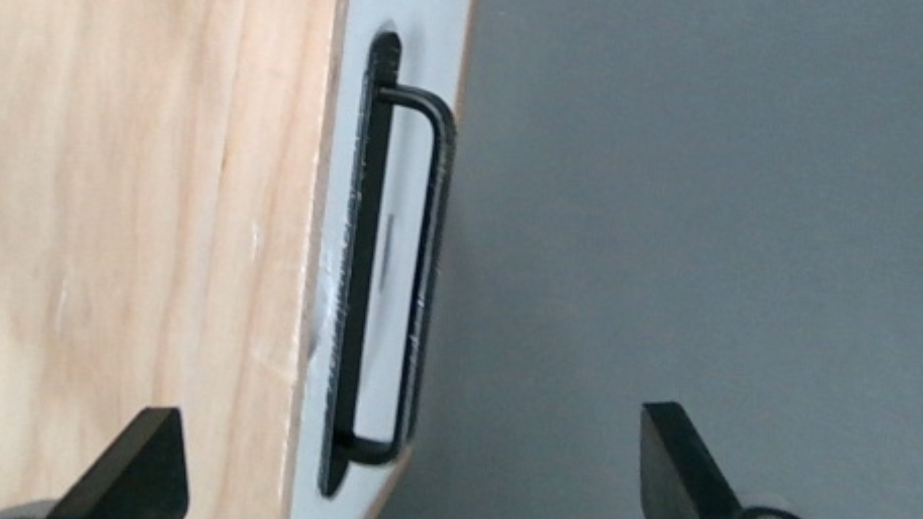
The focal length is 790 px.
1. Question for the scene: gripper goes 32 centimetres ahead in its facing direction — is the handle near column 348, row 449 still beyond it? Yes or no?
No
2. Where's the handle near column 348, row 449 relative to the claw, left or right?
Left
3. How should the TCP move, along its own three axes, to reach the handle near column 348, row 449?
Left: 4.1 centimetres, down: 7.9 centimetres, forward: 17.0 centimetres
